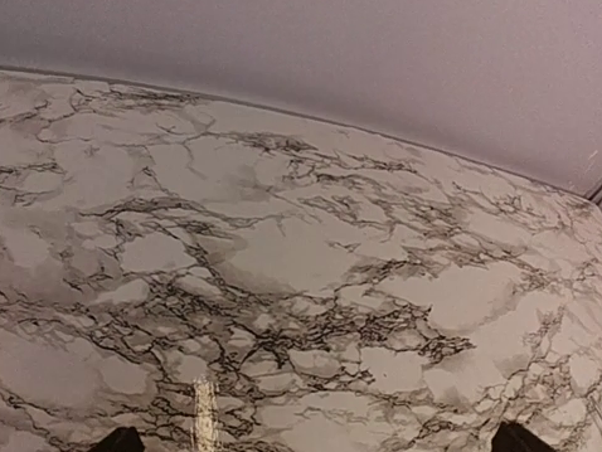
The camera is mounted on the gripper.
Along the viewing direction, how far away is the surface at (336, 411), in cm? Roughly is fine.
28
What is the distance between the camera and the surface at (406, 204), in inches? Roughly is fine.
19
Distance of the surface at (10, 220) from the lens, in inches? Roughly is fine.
11
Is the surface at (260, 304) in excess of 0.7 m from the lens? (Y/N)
N.
